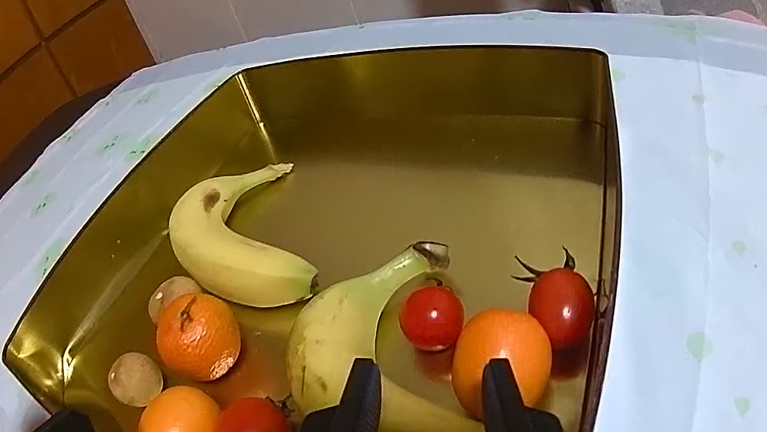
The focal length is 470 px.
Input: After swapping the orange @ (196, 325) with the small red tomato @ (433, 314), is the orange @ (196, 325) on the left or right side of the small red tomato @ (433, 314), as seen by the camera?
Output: right
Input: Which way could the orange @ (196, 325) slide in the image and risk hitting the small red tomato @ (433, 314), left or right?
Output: right
